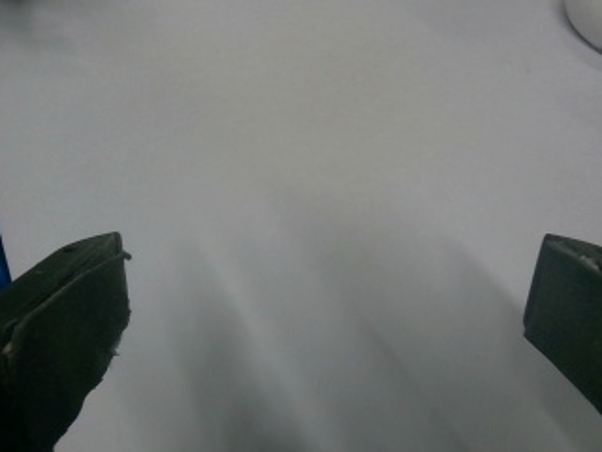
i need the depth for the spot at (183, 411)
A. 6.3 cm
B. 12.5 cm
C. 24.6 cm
B
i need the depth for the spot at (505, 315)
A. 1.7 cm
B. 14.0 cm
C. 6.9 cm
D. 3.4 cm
B
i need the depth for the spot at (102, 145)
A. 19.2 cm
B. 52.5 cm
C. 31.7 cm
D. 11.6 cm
A
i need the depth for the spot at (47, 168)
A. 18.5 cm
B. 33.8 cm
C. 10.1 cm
A
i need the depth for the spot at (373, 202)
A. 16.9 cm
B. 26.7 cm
A
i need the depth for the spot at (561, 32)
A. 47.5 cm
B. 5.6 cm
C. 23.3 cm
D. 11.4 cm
C
